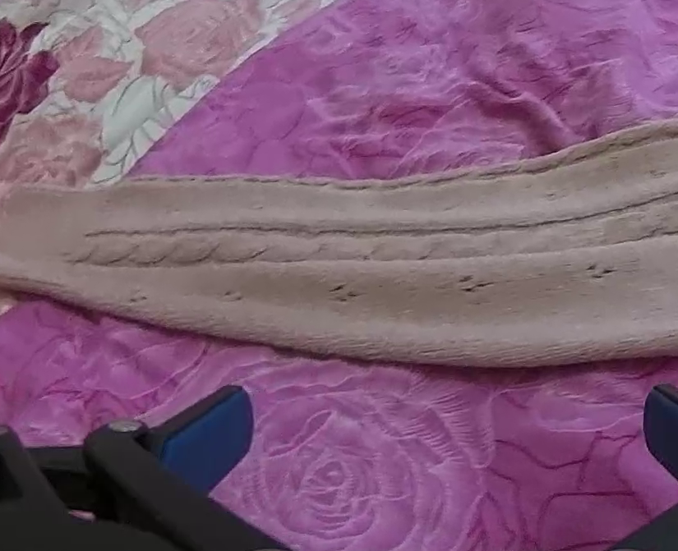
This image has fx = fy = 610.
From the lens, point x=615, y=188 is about 26.3 centimetres away.
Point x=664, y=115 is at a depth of 27.8 centimetres.
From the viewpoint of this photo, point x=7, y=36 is 42.7 centimetres away.
